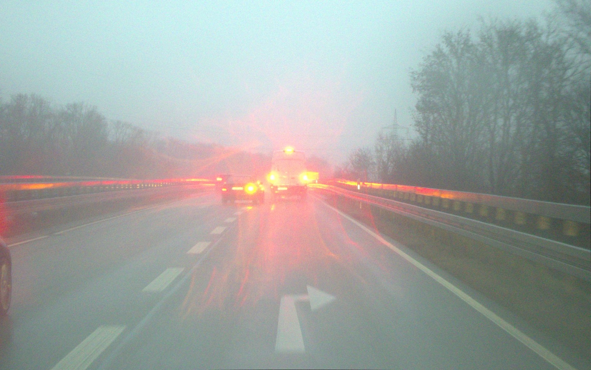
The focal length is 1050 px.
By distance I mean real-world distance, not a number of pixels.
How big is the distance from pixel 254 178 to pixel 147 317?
126 ft

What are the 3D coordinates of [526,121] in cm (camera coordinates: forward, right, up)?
(3556, 786, 201)

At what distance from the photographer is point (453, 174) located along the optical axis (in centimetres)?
4245

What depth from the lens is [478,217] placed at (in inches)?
747

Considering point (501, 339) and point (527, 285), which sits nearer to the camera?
point (501, 339)

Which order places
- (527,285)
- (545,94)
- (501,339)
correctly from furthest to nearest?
(545,94), (527,285), (501,339)

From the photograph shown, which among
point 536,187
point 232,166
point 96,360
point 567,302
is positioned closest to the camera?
point 96,360

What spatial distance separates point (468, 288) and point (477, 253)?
5.98 meters

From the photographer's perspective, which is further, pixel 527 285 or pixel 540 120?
pixel 540 120

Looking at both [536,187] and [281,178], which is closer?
[536,187]

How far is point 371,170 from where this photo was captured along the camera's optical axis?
137ft

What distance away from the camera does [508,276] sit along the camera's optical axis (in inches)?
596

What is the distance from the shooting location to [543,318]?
421 inches

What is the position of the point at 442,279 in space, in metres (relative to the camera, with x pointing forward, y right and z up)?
(14.55, 2.05, -1.35)

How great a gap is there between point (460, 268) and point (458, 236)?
7223 mm

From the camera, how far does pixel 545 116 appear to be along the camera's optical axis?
2992 centimetres

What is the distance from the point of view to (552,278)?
13.7m

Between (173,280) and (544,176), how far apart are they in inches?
723

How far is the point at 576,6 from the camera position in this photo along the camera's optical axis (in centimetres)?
2268

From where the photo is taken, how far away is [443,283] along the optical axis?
559 inches

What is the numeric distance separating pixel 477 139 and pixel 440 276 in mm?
26614

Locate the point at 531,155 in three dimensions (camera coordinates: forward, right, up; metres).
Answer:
(29.94, 6.77, 0.73)

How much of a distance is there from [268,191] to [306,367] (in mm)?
41181
